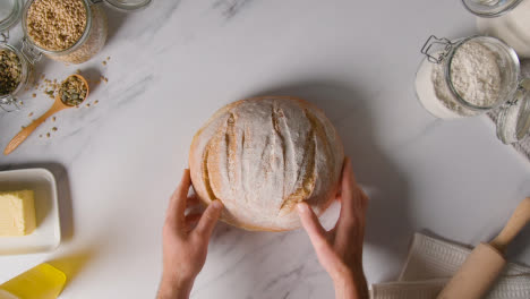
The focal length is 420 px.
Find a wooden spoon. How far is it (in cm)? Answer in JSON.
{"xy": [42, 119], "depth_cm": 60.6}
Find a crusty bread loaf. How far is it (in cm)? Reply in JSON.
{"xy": [266, 161], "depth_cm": 50.1}
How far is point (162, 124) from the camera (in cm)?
61.7
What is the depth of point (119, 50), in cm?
61.9
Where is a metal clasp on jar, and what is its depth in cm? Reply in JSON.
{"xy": [437, 49], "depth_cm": 61.4}
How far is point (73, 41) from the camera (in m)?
0.56
